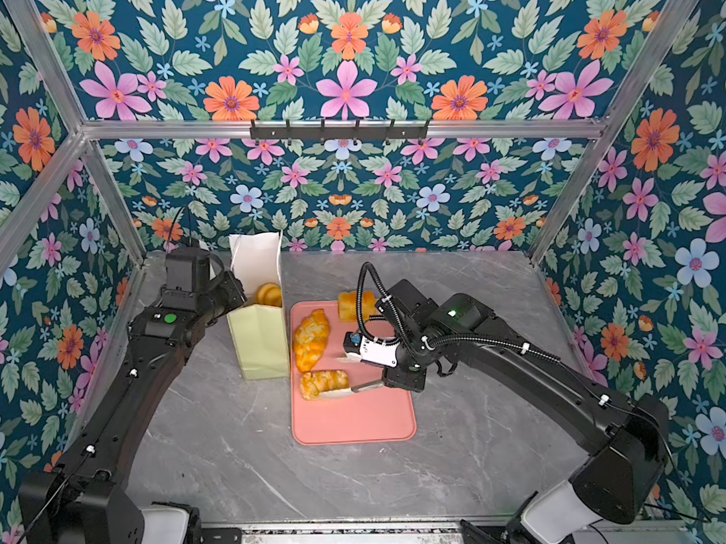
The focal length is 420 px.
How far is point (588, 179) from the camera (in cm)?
103.4
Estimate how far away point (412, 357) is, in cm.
64.6
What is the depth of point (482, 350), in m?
0.515
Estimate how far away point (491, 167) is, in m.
1.051
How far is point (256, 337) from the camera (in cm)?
84.4
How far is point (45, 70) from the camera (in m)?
0.832
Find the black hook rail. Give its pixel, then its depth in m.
(288, 132), 0.934 m
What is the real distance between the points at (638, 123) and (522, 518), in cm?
82.9
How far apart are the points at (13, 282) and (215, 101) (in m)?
0.545
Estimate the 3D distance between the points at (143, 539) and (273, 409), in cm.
42.5
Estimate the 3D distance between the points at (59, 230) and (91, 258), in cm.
13.6
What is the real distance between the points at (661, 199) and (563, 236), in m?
0.323
